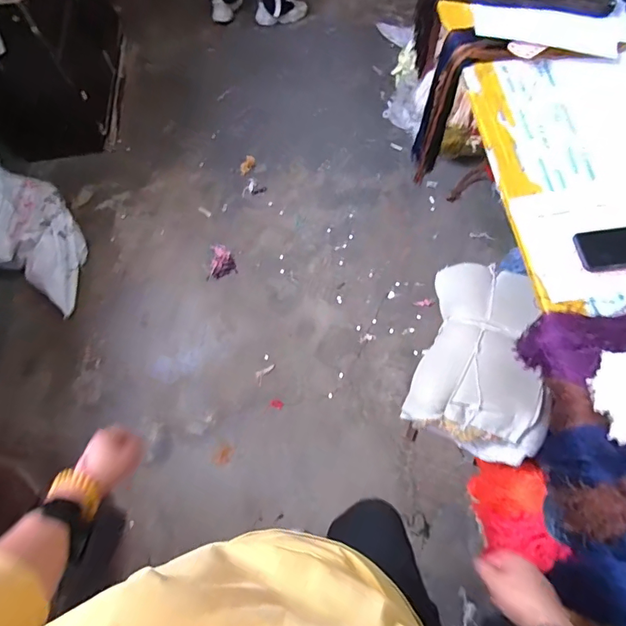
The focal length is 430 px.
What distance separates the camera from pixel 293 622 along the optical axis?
0.830 ft

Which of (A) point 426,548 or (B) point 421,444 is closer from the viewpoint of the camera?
(A) point 426,548

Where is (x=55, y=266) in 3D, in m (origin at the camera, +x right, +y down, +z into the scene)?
(-0.856, -0.154, 1.368)

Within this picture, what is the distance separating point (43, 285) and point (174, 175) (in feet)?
2.145

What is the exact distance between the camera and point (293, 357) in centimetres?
140.7

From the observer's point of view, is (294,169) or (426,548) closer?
(426,548)

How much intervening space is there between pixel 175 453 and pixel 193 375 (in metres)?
0.253

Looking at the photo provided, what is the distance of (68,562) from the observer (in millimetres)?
414

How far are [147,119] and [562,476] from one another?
1876mm

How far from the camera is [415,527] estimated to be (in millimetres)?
1236

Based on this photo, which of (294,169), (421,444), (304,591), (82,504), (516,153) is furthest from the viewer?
(294,169)

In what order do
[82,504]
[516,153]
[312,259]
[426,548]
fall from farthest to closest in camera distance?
[312,259] > [426,548] > [516,153] > [82,504]

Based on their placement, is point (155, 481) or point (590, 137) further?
point (155, 481)

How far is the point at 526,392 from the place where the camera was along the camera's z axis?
2.898 ft

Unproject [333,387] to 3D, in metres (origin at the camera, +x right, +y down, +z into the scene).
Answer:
(0.061, 0.240, 1.372)

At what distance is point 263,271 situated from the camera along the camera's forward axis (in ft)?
5.039

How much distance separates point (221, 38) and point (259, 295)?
130.9 centimetres

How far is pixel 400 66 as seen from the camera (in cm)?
188.9

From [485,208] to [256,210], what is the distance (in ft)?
2.812

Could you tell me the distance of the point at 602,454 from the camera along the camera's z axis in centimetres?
63.4

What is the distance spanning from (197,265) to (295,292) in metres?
0.370

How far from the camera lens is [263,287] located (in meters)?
1.517

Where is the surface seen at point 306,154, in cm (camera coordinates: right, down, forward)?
(-3.2, -65.6, 176.6)
